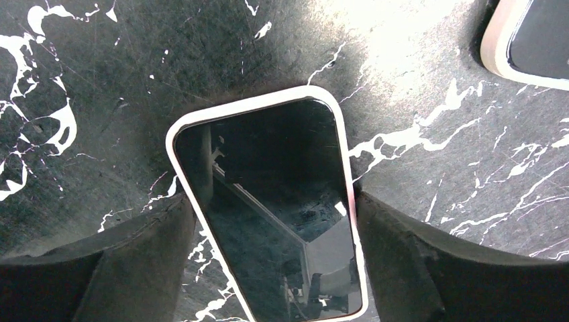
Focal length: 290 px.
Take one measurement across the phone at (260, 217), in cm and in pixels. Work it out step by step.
Actual size ≈ 7.7 cm
Edges: (205, 231), (354, 196)
Size in the image = √((354 - 205)² + (231 - 196)²) = 153 px
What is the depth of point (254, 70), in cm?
11.8
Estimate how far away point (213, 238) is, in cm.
15.3
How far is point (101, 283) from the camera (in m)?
0.070
